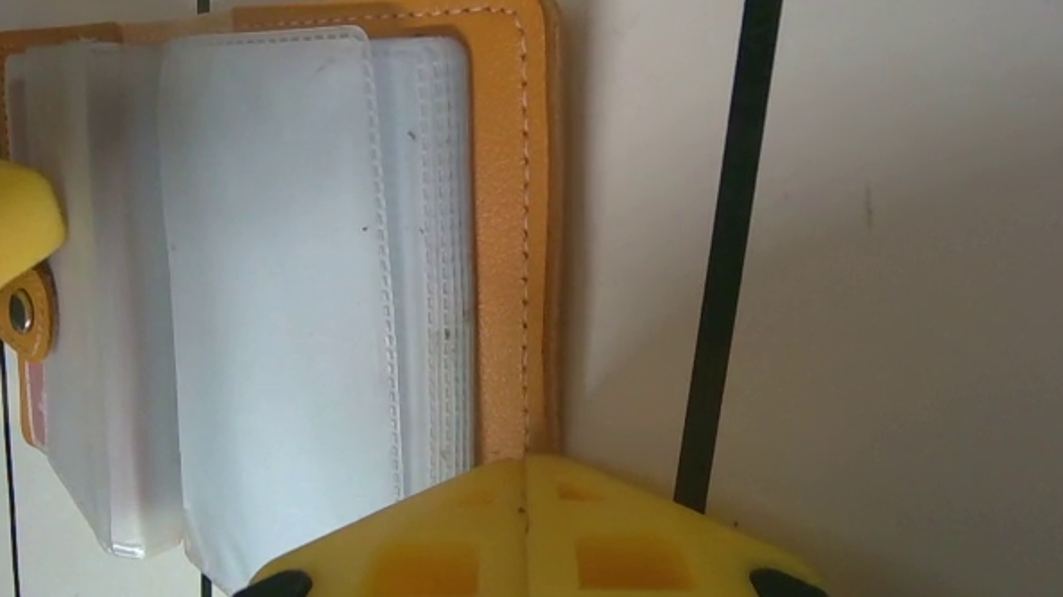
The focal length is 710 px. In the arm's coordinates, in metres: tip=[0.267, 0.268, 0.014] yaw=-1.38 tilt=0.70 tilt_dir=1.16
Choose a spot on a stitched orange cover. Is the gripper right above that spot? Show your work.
Stitched orange cover: at (509, 228)
Spot straight below the gripper: (544, 485)
Error right in the image ~ 0.002 m
Error up in the image ~ 0.035 m
Image right, in the arm's axes = (cos(yaw), sin(yaw)) = (cos(-1.38), sin(-1.38)) = (0.190, -0.982)
Image up, in the arm's axes = (-sin(yaw), cos(yaw)) = (0.982, 0.190)
Move = error right * image right + error up * image up = 0.002 * (0.190, -0.982) + 0.035 * (0.982, 0.190) = (0.035, 0.005) m
Target = tip + move = (0.267, 0.268) + (0.035, 0.005) = (0.302, 0.273) m
Distance to move = sqrt(0.035**2 + 0.005**2) = 0.035 m
Lined up (within 0.02 m)? 0.035 >= 0.02, so no
